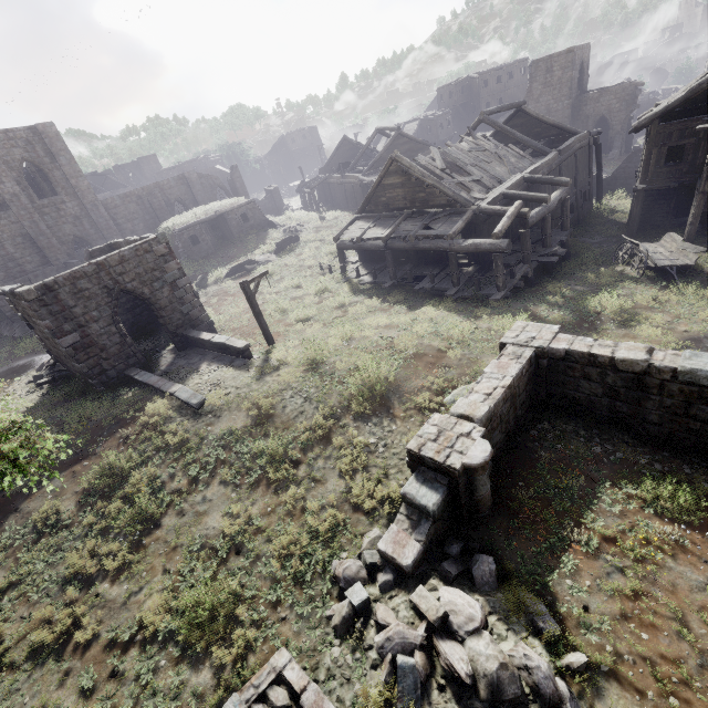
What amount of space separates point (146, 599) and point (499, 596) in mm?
7412

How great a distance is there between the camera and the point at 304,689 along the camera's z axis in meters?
5.56

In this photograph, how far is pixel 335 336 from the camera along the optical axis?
52.6ft

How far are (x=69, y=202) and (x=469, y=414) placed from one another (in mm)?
36877

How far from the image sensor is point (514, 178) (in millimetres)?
19750

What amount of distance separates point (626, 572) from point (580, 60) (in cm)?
5164

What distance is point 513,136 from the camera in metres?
23.1

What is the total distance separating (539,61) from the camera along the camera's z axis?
127ft

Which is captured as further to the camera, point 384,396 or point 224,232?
point 224,232

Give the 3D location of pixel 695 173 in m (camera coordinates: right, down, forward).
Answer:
(17.96, -9.52, 18.62)

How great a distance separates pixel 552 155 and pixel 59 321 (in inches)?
1073

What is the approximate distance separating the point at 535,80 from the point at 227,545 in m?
52.8

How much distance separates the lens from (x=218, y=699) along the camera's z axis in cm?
599

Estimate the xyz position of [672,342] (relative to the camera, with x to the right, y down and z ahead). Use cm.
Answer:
(1120, -41, 1247)

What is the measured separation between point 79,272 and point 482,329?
16497 millimetres

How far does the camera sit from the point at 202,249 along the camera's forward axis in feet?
100

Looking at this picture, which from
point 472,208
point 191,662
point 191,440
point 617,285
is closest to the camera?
point 191,662

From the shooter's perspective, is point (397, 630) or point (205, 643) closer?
point (397, 630)

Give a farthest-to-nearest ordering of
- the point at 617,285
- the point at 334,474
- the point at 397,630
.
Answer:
the point at 617,285 > the point at 334,474 > the point at 397,630

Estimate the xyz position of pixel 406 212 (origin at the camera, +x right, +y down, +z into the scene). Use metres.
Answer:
(3.08, -8.27, 20.75)

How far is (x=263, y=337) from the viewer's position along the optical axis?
1822 cm

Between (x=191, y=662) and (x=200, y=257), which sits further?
(x=200, y=257)

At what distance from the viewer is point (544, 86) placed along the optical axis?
3962cm
